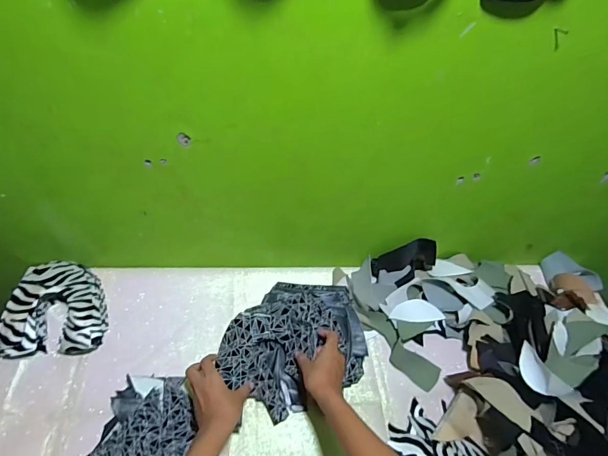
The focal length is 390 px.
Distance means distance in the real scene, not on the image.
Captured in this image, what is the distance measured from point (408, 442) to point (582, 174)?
553 mm

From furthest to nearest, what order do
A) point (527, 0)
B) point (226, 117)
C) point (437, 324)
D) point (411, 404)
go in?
point (437, 324) → point (411, 404) → point (226, 117) → point (527, 0)

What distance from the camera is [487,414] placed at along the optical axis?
626mm

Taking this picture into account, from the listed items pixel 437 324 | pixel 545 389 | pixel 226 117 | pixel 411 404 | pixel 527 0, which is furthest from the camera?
pixel 437 324

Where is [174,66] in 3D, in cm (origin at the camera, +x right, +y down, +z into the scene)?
(-17.0, -21.1, 49.9)

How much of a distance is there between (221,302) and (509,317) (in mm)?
539

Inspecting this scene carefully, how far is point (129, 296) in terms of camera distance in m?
0.768

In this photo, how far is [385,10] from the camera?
1.490 feet

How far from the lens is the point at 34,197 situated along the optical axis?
64.4cm

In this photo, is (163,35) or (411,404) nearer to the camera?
(163,35)

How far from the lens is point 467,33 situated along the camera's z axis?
486 millimetres

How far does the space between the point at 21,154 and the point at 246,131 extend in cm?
35.0

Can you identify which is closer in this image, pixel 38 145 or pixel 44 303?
pixel 38 145

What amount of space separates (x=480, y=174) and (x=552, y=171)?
139 mm

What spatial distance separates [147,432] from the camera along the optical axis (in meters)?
0.589

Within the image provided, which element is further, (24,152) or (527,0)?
(24,152)

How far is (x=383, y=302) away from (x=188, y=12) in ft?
2.011

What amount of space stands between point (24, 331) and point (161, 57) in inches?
20.62

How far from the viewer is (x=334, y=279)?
84.2cm

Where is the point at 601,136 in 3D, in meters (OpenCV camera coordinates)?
(0.469, -0.145, 0.647)

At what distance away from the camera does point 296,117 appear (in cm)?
55.7

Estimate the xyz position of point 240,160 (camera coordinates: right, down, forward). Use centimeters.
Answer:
(-10.2, -10.7, 61.5)

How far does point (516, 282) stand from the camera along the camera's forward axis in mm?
822
